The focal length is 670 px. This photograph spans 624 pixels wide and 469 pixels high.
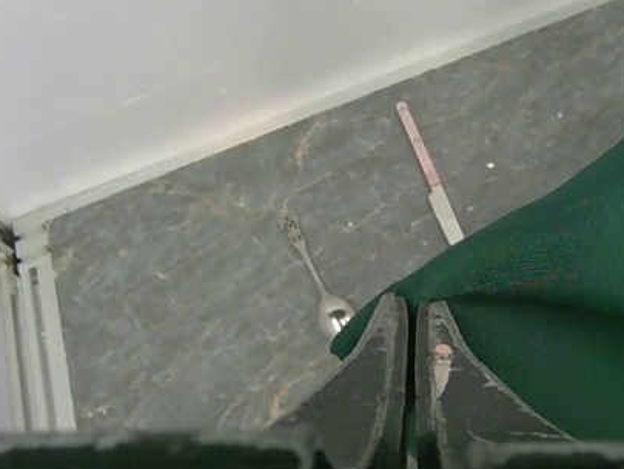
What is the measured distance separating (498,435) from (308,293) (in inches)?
23.15

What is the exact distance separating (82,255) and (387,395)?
703mm

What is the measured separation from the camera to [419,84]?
750 mm

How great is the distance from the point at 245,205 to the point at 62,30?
0.770ft

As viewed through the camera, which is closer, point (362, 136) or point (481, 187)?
point (481, 187)

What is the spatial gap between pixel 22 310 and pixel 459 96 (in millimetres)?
517

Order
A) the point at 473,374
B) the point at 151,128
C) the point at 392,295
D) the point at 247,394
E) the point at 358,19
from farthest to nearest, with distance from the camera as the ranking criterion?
1. the point at 151,128
2. the point at 358,19
3. the point at 247,394
4. the point at 392,295
5. the point at 473,374

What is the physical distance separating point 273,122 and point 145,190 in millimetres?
158

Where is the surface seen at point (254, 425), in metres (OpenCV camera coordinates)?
(-0.048, 0.170, 0.613)

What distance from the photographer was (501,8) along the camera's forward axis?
2.466ft

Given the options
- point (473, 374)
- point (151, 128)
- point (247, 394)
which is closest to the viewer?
point (473, 374)

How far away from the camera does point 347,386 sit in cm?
9.3

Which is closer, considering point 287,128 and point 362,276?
point 362,276

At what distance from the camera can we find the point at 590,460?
3.1 cm

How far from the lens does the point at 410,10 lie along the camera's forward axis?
717 mm

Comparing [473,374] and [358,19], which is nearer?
[473,374]

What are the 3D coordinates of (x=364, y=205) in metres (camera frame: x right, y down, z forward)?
(0.057, -0.030, 0.692)

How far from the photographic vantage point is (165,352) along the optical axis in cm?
66.9

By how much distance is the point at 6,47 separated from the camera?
24.77 inches

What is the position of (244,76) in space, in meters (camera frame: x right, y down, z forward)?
(-0.069, -0.169, 0.732)

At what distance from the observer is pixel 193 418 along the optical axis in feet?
2.067

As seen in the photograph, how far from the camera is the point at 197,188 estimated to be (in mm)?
753

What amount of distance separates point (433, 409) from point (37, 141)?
71.6cm
